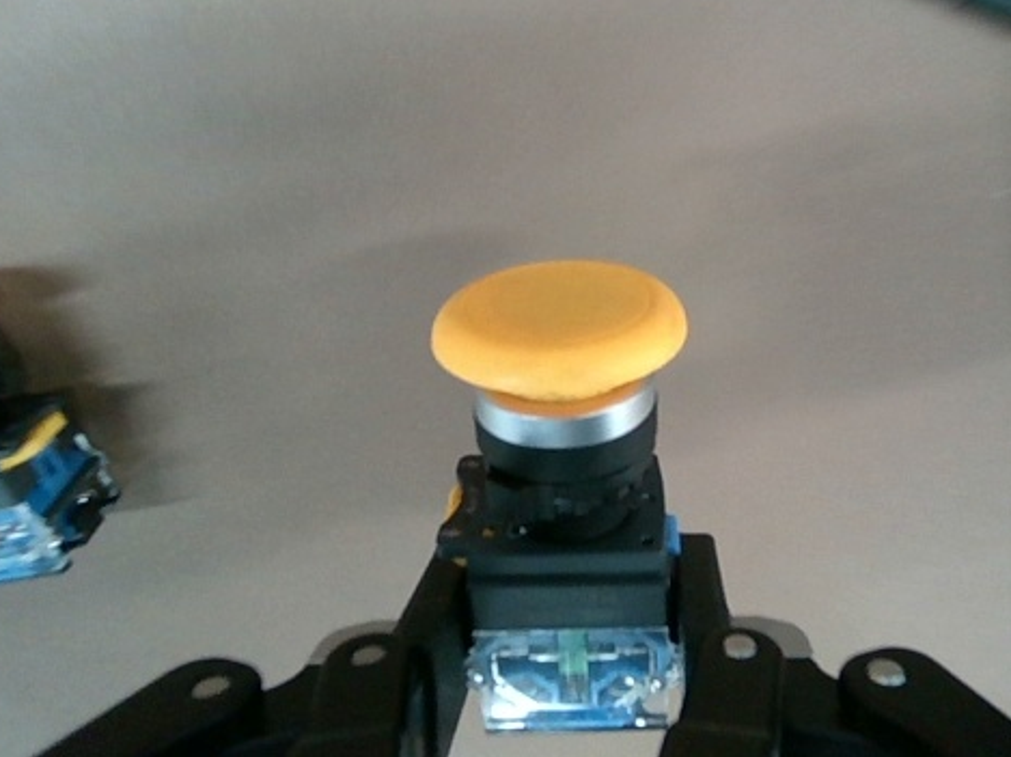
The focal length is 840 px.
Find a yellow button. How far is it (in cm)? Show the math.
Position in the image: (559, 331)
Endpoints: (434, 332), (686, 332)
Size in pixels = 686 - 434 = 252 px
Real size ≈ 3.8 cm
Distance = focal length · real size / size in pixels = 840 · 3.8 / 252 = 12.7 cm
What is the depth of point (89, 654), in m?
0.273
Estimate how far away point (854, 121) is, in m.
0.205
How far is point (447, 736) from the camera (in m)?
0.133
